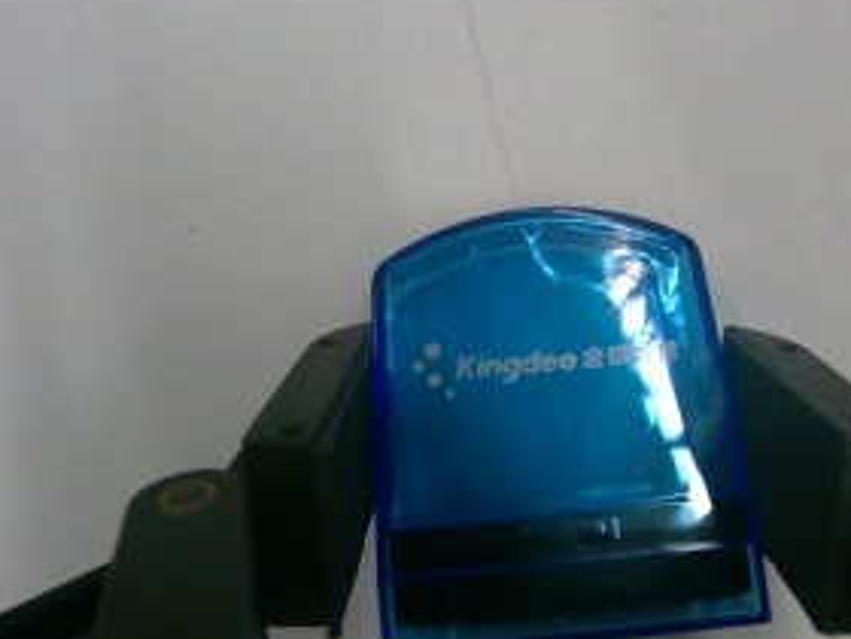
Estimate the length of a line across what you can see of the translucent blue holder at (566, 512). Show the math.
Real size ≈ 4.3 cm
Opposite edges: (379, 442), (730, 408)
Apparent size = √((730 − 379)² + (442 − 408)²) = 353 px
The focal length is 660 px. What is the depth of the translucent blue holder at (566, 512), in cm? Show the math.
Distance = focal length × real size ÷ apparent size = 660 × 4.3 ÷ 353 = 8.0 cm
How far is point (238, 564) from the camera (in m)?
0.056
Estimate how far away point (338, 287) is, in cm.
11.4
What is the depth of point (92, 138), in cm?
11.8
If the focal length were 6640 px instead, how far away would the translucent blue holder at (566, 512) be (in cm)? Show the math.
Distance = focal length × real size ÷ apparent size = 6640 × 4.3 ÷ 353 = 80.9 cm
